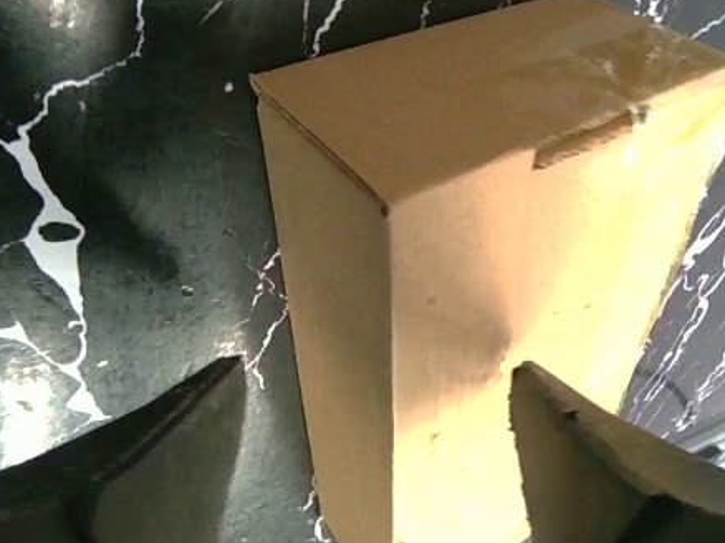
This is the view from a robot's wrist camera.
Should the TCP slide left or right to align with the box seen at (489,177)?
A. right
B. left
A
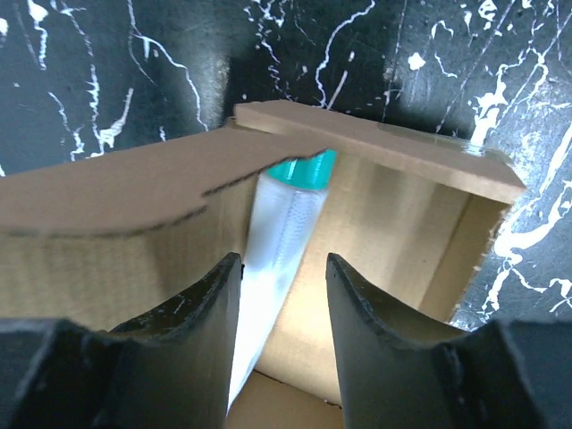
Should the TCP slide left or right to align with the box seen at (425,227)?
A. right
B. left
A
